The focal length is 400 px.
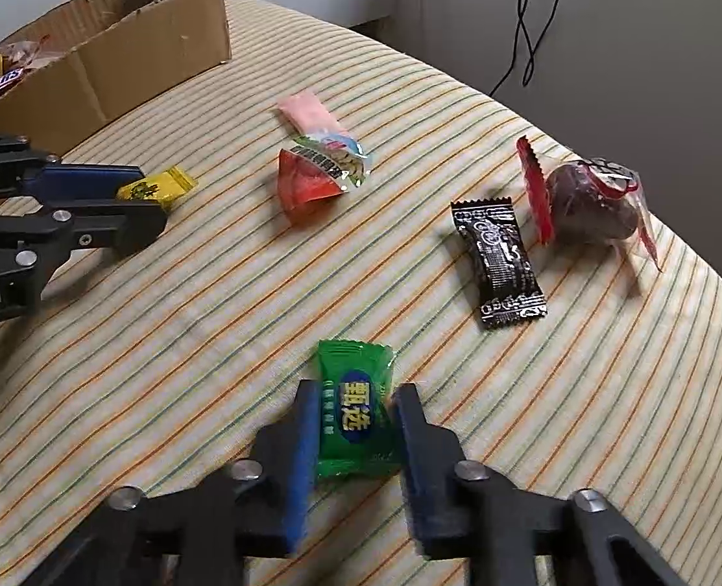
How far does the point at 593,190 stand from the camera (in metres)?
0.136

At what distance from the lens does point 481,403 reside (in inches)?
4.96

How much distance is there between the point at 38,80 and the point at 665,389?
1.086 ft

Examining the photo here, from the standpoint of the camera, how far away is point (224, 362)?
13.1 centimetres

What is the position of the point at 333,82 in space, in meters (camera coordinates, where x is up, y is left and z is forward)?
(0.124, 0.015, 0.211)

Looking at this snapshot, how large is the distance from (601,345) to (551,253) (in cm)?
4.5

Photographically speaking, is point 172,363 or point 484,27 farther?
point 484,27

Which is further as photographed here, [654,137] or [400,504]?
[654,137]

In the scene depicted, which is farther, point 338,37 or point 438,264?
point 338,37

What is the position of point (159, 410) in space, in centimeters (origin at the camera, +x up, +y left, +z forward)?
(-4.0, 6.9, 12.0)

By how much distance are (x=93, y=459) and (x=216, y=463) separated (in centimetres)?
4.8

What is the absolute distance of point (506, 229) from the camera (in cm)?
15.1

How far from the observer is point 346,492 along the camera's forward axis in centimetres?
11.1

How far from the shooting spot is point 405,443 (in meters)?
0.091

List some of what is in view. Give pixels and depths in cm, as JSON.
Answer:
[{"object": "green plastic-wrapped candy", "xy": [356, 411], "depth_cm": 11.7}]

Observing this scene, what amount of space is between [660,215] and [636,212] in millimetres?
402

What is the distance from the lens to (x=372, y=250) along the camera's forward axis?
15.4 cm

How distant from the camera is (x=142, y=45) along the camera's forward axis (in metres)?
0.173
